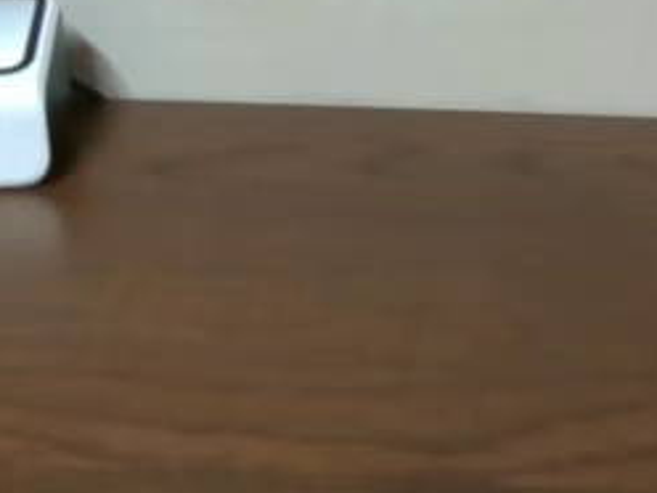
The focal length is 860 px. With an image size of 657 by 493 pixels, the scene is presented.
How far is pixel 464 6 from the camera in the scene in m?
0.570

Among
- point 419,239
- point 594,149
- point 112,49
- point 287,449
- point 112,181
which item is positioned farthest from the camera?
point 112,49

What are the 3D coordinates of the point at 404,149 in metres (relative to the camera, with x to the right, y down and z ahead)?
(0.050, -0.063, 0.556)

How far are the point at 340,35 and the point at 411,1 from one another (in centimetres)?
5.4

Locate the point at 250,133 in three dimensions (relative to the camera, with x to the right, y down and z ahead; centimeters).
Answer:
(-5.1, -7.5, 57.4)

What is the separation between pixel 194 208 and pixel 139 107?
6.09 inches

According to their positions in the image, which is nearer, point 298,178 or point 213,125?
point 298,178

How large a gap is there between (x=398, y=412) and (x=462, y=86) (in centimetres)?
31.4

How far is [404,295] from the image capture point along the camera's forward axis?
418 mm

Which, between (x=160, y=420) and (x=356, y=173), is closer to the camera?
(x=160, y=420)

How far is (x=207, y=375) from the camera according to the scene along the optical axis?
0.371 meters

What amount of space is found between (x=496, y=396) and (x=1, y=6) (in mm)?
384

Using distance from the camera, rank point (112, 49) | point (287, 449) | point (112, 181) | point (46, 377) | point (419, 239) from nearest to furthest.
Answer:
point (287, 449)
point (46, 377)
point (419, 239)
point (112, 181)
point (112, 49)

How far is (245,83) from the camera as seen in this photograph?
612 mm

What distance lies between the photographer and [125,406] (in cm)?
35.4

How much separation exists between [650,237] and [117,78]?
378 mm

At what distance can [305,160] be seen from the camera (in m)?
0.540

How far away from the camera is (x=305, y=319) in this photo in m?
0.404

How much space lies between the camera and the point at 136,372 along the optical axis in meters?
0.371

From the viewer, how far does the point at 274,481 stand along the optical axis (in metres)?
0.321

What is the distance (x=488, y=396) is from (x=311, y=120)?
0.943 ft

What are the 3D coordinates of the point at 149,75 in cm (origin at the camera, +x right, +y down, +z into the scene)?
(-12.6, -12.2, 61.4)

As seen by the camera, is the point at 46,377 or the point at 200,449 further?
the point at 46,377
